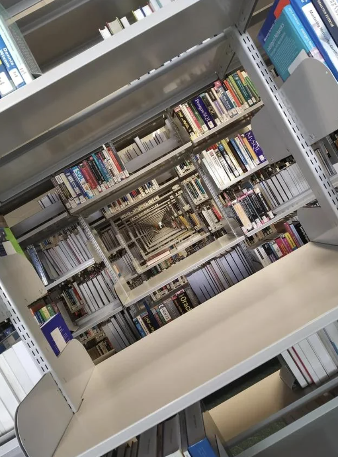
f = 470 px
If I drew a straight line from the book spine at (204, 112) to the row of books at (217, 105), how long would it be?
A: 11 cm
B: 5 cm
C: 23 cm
A
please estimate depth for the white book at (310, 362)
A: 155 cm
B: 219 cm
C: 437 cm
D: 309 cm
B
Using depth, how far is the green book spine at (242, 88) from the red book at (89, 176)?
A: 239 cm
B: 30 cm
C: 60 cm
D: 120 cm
D
